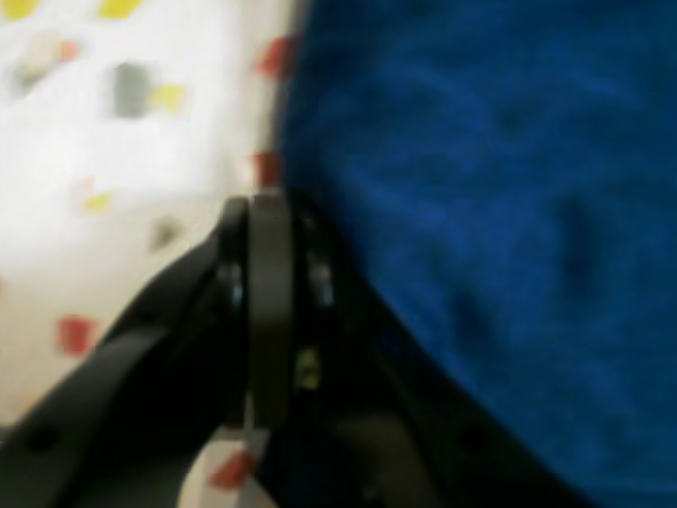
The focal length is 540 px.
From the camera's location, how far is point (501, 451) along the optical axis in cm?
6.6

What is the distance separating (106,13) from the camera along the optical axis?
0.372 ft

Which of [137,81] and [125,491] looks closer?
[125,491]

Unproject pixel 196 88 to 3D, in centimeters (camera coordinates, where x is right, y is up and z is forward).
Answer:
(-3.1, 3.6, 11.5)

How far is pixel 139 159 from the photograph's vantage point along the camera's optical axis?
112 mm

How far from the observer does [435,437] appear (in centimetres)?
6.7

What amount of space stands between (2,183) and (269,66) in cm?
6.3

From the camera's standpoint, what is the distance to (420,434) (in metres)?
0.067

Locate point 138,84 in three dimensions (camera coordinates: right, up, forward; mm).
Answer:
(-44, 37, 113)

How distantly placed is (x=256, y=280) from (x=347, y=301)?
17 mm

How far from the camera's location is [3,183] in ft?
0.349

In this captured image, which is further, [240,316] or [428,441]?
[240,316]

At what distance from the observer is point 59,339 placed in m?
0.105

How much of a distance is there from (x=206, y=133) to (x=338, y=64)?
1.33 inches

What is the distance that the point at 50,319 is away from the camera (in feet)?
0.345

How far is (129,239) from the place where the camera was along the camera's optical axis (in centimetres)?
10.9

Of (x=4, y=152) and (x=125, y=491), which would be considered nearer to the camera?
(x=125, y=491)

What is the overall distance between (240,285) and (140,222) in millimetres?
31

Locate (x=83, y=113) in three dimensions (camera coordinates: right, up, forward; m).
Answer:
(-0.055, 0.030, 0.111)

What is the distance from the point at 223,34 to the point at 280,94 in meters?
0.018
